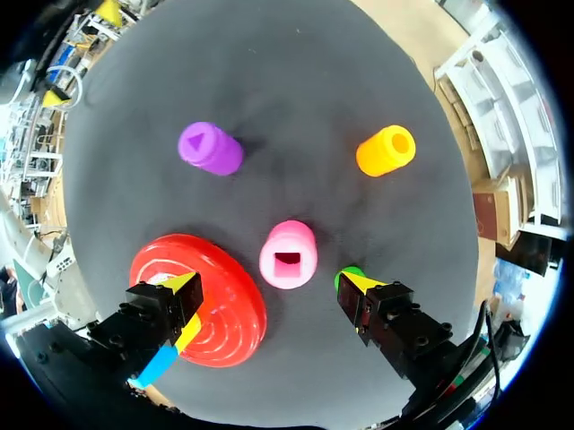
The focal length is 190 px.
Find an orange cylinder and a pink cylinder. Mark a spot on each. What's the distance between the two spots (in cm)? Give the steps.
Orange cylinder: at (391, 148), depth ≈ 9.9 cm
Pink cylinder: at (288, 257), depth ≈ 12.3 cm
Gap across the image ≈ 9.5 cm
Depth gap = 12.3 - 9.9 = 2.4 cm
Straight-line distance = √(gap across the image² + depth gap²) = √(9.5² + 2.4²) = 9.8 cm
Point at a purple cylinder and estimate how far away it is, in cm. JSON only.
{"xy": [204, 147], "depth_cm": 11.6}
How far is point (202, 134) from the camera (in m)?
0.116
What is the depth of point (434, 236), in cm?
13.9
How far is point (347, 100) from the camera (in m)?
0.143
